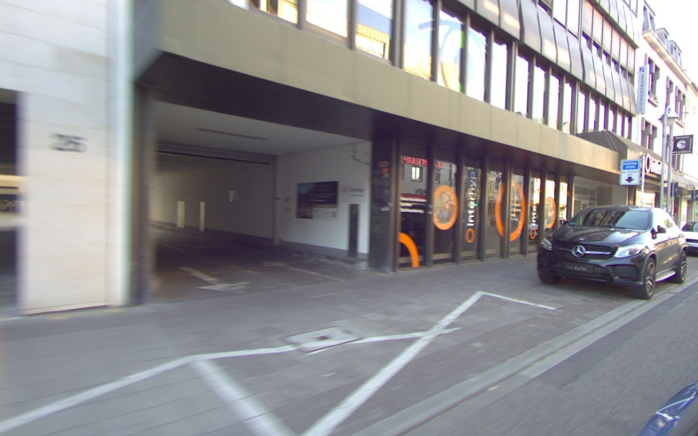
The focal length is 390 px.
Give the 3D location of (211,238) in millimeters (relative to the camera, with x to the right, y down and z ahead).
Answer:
(-5685, 794, 16173)

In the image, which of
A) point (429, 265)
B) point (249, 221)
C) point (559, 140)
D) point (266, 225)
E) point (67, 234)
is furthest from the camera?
point (249, 221)

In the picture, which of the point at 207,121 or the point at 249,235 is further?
the point at 249,235

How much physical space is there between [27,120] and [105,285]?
2129mm

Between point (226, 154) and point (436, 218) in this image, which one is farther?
point (226, 154)

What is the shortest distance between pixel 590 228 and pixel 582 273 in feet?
3.49

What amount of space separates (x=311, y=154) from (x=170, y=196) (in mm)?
13545

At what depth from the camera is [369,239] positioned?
929 cm

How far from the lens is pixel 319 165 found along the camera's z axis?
35.7 ft

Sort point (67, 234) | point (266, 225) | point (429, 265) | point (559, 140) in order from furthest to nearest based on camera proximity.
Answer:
point (266, 225), point (559, 140), point (429, 265), point (67, 234)

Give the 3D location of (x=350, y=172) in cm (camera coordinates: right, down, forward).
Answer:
(2, -111, 994)

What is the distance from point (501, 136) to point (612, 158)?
744 centimetres

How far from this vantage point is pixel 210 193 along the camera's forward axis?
56.2 feet

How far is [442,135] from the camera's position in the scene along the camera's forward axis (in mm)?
8484

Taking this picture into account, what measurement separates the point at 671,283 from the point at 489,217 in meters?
4.95

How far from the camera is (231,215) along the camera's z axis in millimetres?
15363

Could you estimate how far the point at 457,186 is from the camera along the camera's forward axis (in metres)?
10.6

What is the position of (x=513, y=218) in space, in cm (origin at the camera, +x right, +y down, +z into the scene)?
(568, 1, 1341)

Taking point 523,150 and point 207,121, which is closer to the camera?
point 207,121

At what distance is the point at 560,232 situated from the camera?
7.92 meters

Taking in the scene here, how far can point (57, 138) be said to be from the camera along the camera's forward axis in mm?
4875

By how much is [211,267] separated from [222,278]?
4.82 ft

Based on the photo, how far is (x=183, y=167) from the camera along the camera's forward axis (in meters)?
18.7
